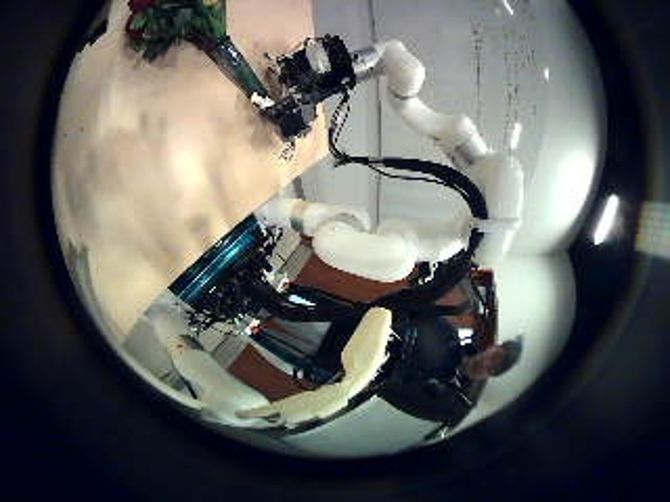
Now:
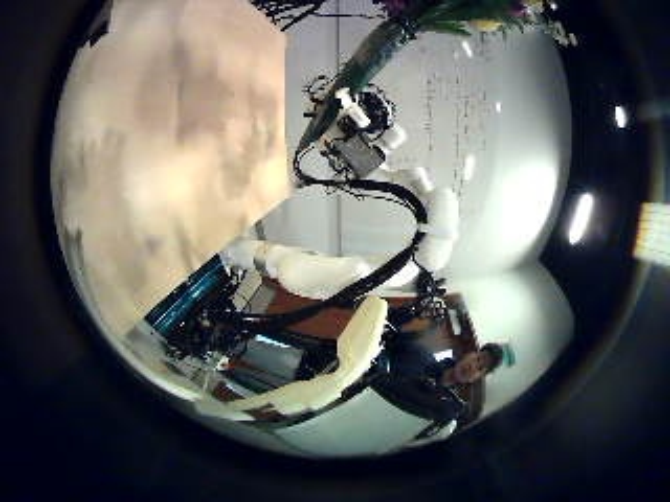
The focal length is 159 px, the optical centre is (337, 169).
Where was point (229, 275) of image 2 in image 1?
[264, 235]
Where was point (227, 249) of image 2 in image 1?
[262, 209]
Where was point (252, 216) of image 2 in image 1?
[286, 177]
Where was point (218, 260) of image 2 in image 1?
[253, 220]
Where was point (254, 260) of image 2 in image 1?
[291, 219]
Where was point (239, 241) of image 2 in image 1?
[275, 199]
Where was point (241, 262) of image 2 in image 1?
[277, 221]
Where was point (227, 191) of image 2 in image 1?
[257, 151]
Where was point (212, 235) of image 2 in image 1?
[243, 198]
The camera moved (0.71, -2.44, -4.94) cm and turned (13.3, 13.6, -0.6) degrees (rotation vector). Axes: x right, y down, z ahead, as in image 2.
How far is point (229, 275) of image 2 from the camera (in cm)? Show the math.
In image 1: (264, 235)
Lens distortion: too large to triangulate
Depth by eye ≈ 36.8 cm
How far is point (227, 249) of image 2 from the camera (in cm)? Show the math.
In image 1: (262, 209)
Lens distortion: too large to triangulate
Depth by eye ≈ 36.3 cm
